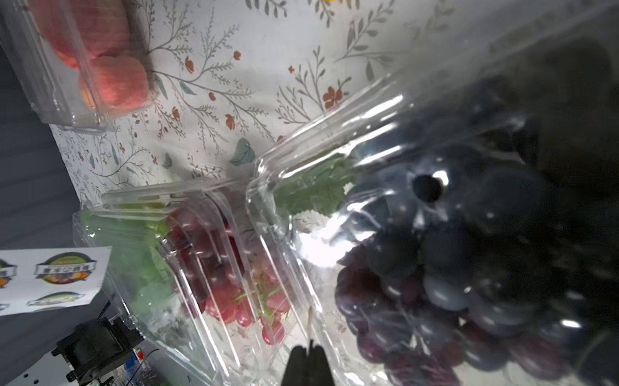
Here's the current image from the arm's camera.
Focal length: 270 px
Of the strawberry box near (81,44) and point (73,358), which is a longer way from the camera? Point (73,358)
Please tell me whether point (611,289) or point (279,1) is farther from the camera. Point (279,1)
please estimate depth for point (55,216) 63.0 centimetres
Is point (199,46) in excess of 40 centimetres from the lens? No
